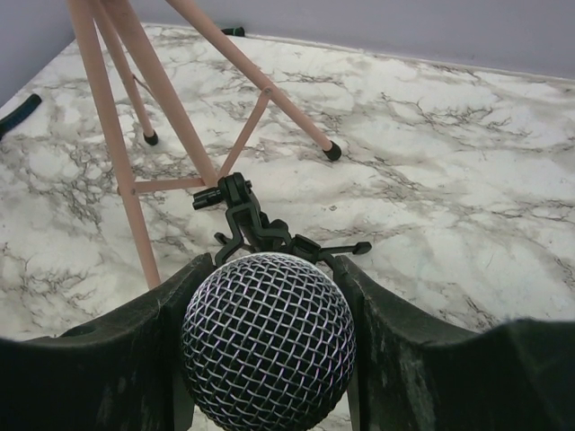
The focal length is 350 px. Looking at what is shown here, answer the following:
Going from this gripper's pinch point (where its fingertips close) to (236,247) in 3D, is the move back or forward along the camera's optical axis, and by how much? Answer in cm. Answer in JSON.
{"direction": "forward", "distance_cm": 6.4}

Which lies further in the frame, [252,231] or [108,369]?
[252,231]

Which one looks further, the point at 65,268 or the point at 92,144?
the point at 92,144

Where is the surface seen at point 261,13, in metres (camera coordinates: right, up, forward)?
(-0.049, 0.355, 0.606)

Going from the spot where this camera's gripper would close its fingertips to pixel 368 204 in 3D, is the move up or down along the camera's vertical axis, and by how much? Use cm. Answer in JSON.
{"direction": "up", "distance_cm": 3.6}

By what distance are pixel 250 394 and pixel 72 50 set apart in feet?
2.75

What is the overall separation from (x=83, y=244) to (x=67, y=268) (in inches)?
1.38

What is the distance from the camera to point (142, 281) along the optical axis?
0.41 meters

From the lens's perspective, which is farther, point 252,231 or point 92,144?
point 92,144

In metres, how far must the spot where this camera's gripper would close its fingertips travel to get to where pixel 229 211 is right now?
0.08

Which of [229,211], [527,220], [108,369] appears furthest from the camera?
[527,220]

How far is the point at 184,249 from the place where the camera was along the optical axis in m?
0.43

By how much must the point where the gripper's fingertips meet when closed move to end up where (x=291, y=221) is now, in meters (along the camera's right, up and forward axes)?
(0.007, 0.016, 0.277)

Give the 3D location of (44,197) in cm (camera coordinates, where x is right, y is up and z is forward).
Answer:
(-35.8, 2.9, 50.7)

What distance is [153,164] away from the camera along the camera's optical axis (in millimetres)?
507

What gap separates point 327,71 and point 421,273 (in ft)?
1.16

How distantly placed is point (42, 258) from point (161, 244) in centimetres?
16.4

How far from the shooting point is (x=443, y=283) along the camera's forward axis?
0.36 metres

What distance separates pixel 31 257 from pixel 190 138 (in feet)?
0.95

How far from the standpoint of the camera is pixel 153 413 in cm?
6.5

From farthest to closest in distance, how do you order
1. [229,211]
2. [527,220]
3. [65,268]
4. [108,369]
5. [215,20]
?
[215,20] → [65,268] → [527,220] → [229,211] → [108,369]

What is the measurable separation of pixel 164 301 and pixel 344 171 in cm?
38.0

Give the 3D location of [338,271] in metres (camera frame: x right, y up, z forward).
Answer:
(0.017, -0.019, 0.123)

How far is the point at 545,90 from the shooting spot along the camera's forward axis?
0.47 meters

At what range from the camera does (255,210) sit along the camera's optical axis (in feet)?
0.74

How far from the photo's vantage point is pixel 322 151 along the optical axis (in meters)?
0.45

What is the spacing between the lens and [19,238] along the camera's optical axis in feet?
1.56
